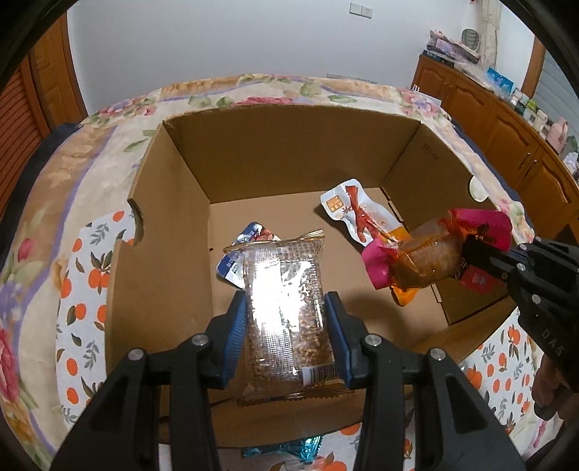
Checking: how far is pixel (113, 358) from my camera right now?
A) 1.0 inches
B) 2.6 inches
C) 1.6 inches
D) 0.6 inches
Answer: B
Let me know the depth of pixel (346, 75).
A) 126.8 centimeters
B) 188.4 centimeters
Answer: A
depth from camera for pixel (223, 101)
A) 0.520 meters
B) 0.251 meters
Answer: A
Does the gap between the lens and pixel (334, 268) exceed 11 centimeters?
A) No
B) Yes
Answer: B
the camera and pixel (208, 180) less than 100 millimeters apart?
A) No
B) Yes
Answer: A
